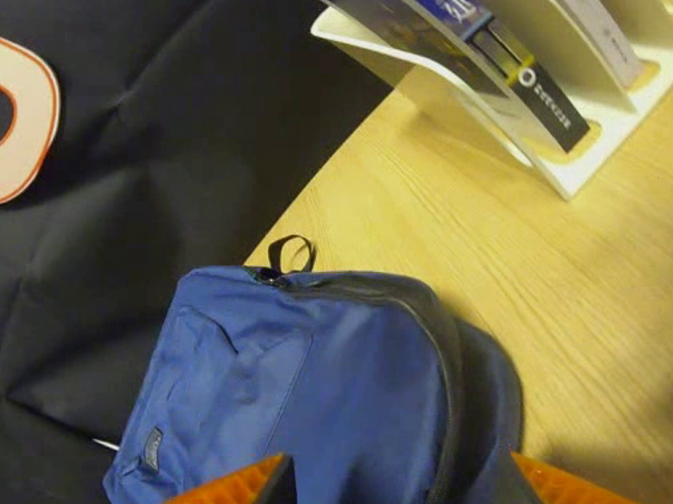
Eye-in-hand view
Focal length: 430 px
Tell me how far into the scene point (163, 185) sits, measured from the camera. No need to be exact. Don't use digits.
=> Sixty centimetres
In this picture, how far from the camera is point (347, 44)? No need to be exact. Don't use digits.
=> Thirty-one centimetres
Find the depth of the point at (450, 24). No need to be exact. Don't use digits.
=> Twenty centimetres
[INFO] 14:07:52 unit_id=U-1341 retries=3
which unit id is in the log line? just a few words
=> U-1341
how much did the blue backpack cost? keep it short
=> can't tell from the photo
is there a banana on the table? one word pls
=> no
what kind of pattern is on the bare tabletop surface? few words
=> light wood grain
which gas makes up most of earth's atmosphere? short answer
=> nitrogen
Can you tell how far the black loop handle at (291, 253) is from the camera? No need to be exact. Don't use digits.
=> Fifty-seven centimetres
